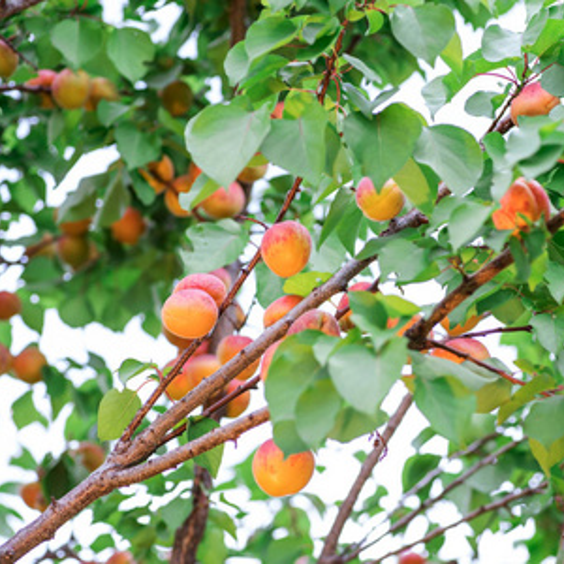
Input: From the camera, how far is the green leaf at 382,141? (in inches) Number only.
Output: 40.1
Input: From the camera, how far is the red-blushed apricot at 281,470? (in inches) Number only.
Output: 43.5
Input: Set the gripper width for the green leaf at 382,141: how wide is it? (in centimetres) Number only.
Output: 5.7
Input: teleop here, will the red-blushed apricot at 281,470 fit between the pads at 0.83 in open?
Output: no
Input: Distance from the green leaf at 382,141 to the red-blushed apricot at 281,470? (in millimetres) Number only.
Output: 277
